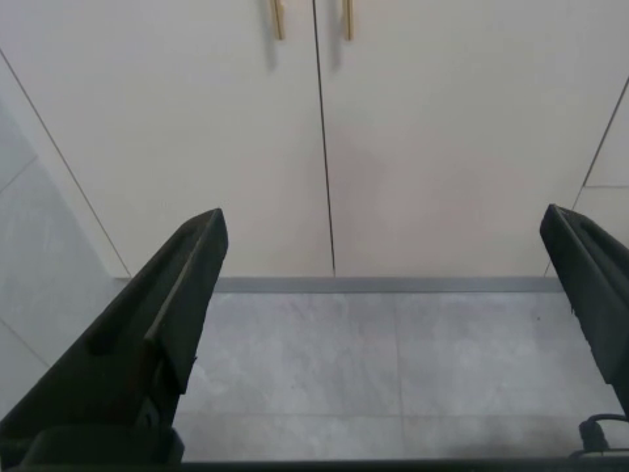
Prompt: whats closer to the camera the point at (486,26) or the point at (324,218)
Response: The point at (486,26)

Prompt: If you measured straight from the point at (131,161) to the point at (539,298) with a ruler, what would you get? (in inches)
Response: Approximately 33.3 inches

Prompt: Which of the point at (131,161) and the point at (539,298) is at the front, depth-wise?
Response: The point at (131,161)

